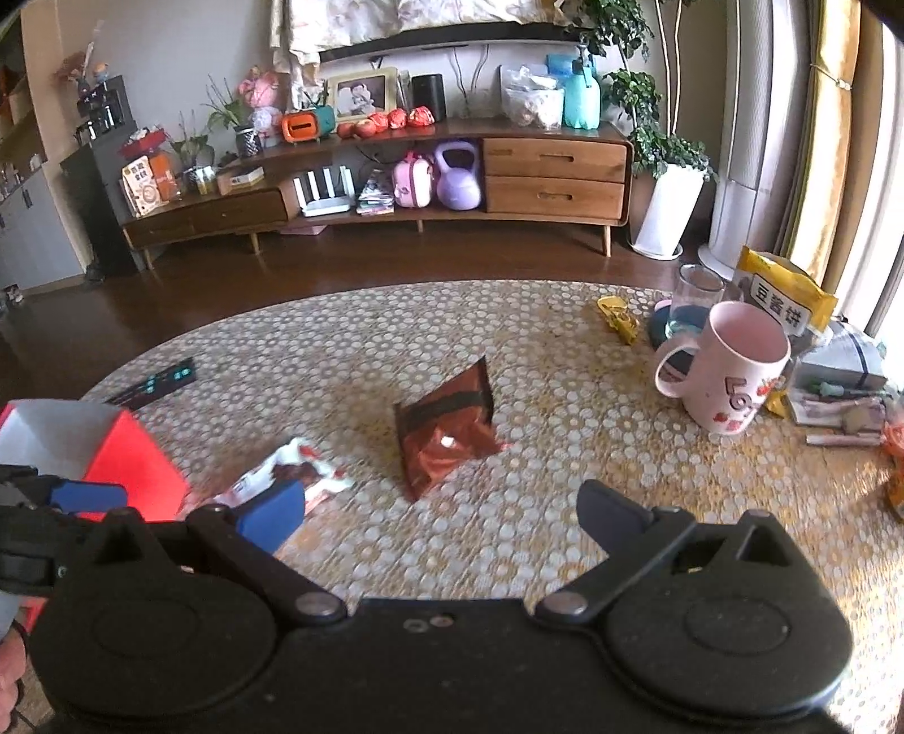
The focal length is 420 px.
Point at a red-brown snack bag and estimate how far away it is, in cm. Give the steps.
Position in the image: (447, 429)
Opposite edges: (428, 394), (464, 461)
Size in pixels = √((464 - 428)² + (461 - 394)²) = 76 px
Actual size ≈ 5.6 cm
Distance = focal length · actual size / size in pixels = 420 · 5.6 / 76 = 30.9 cm
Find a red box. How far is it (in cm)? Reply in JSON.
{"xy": [95, 447], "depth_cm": 23.7}
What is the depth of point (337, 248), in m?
1.74
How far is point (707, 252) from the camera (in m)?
1.40
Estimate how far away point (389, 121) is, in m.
1.40
